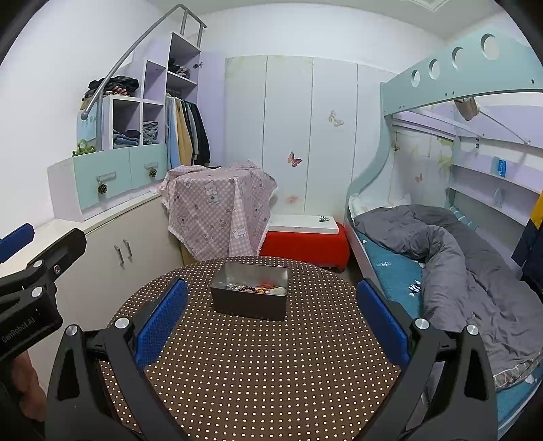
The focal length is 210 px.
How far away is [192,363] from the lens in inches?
10.32

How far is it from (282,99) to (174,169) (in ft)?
3.448

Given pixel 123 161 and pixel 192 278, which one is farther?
pixel 123 161

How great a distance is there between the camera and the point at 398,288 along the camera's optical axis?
2.724 feet

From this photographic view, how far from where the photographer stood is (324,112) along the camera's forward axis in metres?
1.546

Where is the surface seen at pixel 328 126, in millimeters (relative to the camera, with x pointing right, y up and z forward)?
(486, 791, 1586)

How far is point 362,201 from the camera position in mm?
1691

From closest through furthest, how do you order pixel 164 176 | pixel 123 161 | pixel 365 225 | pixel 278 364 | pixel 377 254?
1. pixel 278 364
2. pixel 123 161
3. pixel 377 254
4. pixel 164 176
5. pixel 365 225

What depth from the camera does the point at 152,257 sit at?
1.043 meters

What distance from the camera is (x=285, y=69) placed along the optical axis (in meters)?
1.443

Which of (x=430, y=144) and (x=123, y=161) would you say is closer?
(x=123, y=161)

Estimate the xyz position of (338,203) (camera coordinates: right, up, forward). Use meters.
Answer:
(0.606, 0.155, 1.805)

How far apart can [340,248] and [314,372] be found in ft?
4.617

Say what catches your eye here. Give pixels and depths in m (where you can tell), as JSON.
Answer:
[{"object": "grey rectangular metal tin", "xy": [249, 307], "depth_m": 0.361}, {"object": "jewelry", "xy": [258, 288]}]

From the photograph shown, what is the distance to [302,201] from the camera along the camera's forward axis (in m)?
1.844

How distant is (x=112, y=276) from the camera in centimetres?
72.7

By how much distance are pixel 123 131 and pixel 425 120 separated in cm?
236.2

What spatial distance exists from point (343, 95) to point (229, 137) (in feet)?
3.465
